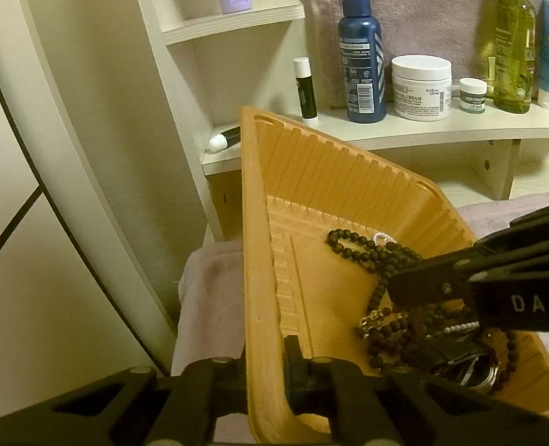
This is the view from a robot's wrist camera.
sensor-to-spot at x=414, y=135 distance:
345 mm
distance from camera to the spot at x=446, y=408:
71 mm
front-most of the spot at x=339, y=123, the spot at x=325, y=209:
The spot at x=325, y=209
camera range to the spot at x=520, y=29:
296 mm
the spot at x=55, y=313 z-depth:
417 mm
lens-to-spot at x=364, y=20 distance:
310 mm
